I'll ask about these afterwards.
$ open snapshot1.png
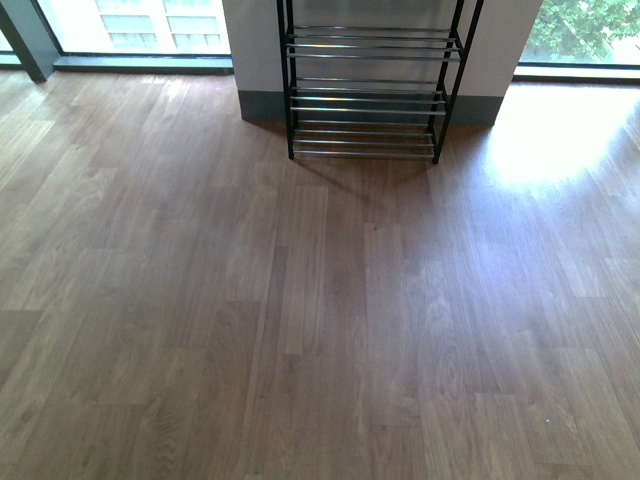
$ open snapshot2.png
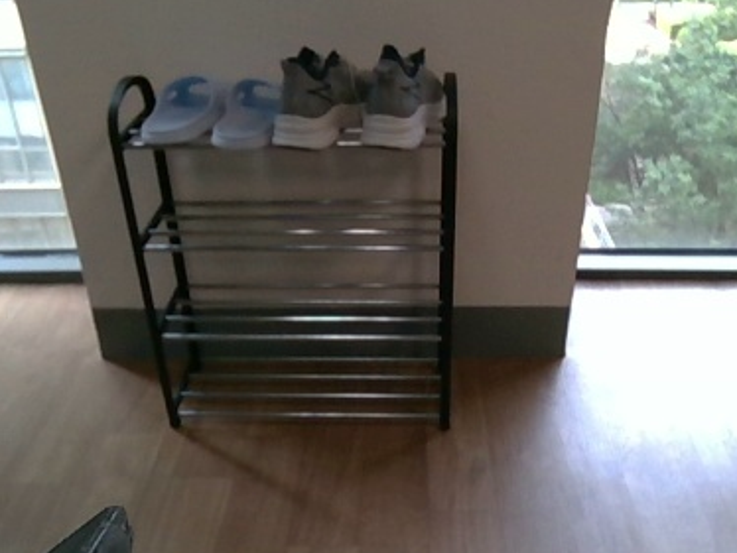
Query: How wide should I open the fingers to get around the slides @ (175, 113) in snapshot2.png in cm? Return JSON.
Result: {"answer_cm": 10.1}
